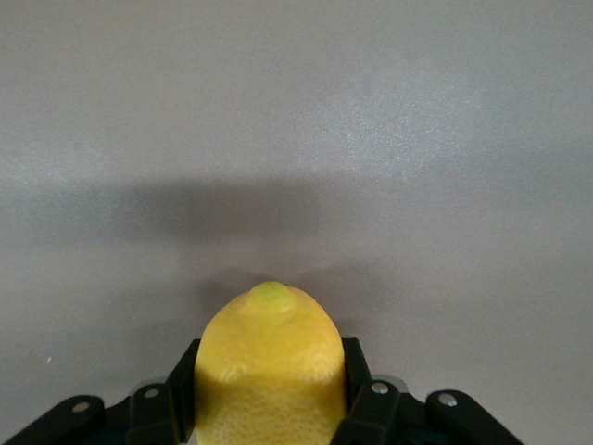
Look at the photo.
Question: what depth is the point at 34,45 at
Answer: 16.7 centimetres

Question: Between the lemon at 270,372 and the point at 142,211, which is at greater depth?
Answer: the point at 142,211

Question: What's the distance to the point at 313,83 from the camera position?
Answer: 16.9 centimetres

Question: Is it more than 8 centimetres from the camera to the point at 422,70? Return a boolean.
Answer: true

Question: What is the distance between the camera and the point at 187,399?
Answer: 12.4 centimetres

